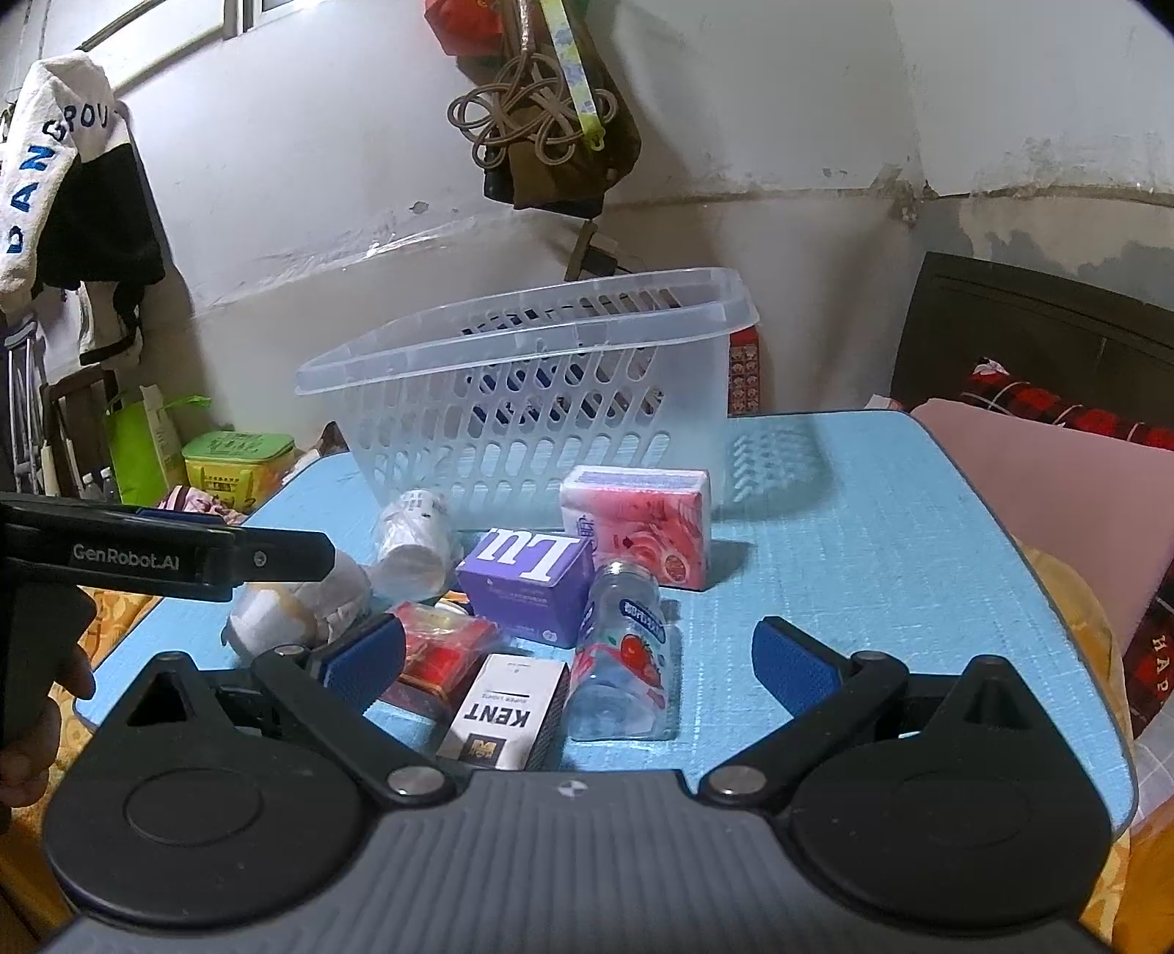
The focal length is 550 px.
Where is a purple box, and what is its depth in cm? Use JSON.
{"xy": [528, 584], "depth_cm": 22.1}
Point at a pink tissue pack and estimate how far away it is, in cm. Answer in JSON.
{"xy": [637, 525], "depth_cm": 24.7}
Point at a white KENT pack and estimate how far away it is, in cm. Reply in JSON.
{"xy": [506, 712], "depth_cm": 18.6}
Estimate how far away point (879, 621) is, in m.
0.21
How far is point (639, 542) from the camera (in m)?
0.25
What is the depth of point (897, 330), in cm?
111.7
